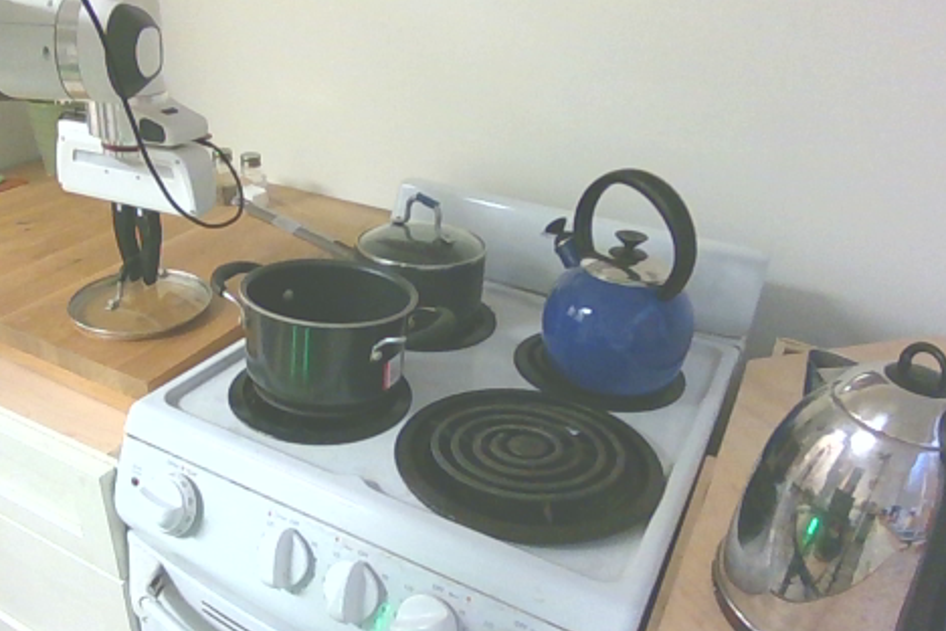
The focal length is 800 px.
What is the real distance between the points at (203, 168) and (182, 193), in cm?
3.4
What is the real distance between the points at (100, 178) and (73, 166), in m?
0.039
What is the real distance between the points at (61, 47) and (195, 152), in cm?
17.4
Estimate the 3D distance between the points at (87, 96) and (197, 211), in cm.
16.4
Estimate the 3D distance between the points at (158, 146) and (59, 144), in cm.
15.8
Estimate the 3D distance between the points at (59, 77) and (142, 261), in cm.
25.1
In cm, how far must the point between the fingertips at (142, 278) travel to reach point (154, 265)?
2.2
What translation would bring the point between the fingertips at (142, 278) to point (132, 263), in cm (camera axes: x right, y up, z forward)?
-0.8, 1.6, -1.5
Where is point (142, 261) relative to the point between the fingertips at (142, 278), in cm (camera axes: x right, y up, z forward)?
0.7, 1.7, -2.5
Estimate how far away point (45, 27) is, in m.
0.708
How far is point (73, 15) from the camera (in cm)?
70.8
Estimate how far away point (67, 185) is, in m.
0.924
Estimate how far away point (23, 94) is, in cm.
74.7
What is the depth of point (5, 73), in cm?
72.5
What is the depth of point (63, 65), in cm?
71.6
